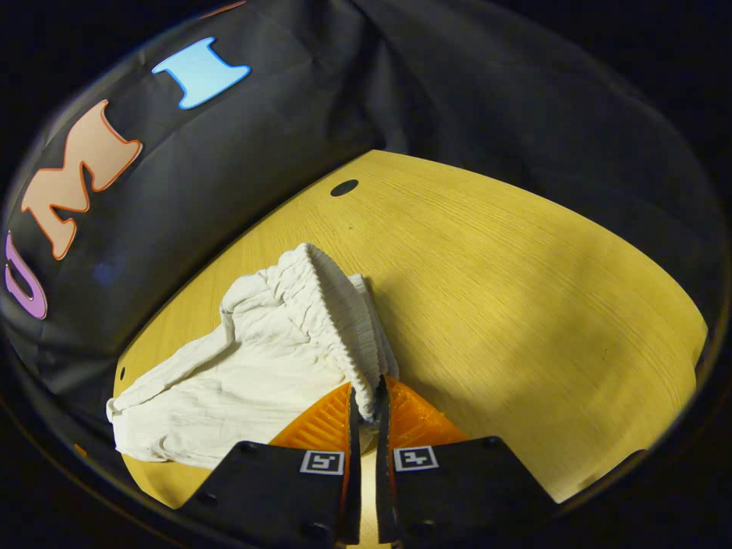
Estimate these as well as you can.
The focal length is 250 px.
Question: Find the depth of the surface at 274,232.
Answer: 41.5 cm

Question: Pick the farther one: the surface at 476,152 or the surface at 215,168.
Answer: the surface at 476,152

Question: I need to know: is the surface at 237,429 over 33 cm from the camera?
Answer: no

